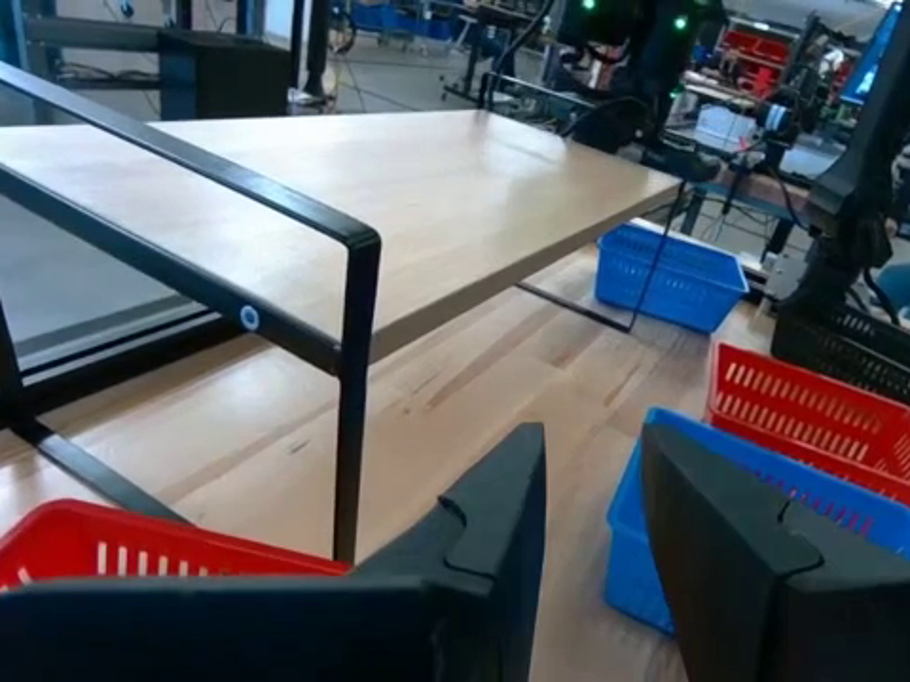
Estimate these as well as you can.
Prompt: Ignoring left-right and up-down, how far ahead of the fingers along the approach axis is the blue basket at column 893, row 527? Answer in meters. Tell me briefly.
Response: 0.181 m in the pointing direction.

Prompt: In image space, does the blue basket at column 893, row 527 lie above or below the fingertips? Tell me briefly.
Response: In the picture, the blue basket at column 893, row 527 is below the fingertips.

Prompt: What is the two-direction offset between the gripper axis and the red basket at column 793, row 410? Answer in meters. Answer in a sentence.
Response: In the end effector's frame, pointing the fingers straight at the red basket at column 793, row 410 calls for a shift of 0.177 m to the right and 0.150 m down.

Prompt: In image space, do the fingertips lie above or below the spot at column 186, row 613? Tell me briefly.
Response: In the picture, the fingertips are above the spot at column 186, row 613.

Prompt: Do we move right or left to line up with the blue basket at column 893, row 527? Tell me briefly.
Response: Should be right.

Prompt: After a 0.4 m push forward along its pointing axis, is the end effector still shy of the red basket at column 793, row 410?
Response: No.

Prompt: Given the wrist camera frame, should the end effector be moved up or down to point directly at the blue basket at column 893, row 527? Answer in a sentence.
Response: Shift down, then it points at the blue basket at column 893, row 527.

